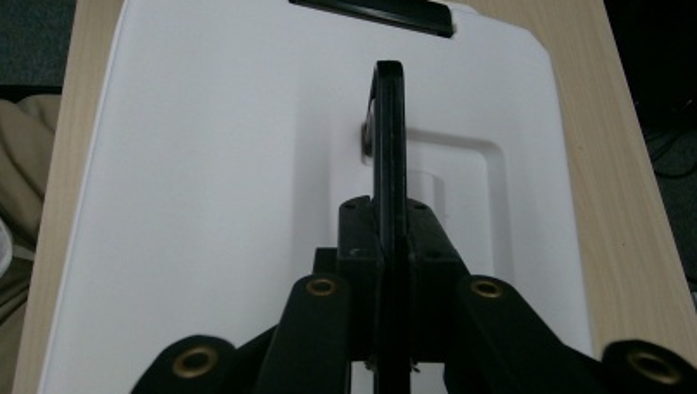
depth of the surface at (621, 104) relative to the lid handle near (388, 139), how much more
about 352 millimetres
Kindly provide the distance between the surface at (583, 26) and the lid handle near (388, 139).
about 511 millimetres
Range to the surface at (665, 101)?
about 1211 millimetres
From where the camera stands, is the surface at (578, 225) or the surface at (199, 299) closer?
the surface at (199, 299)
Estimate the camera's range to the surface at (670, 206).
about 1275 millimetres
Depth of the surface at (583, 26) from the viewer?
about 473 millimetres
Work out how far the surface at (331, 308) is from the camera's viewpoint.
about 66 millimetres
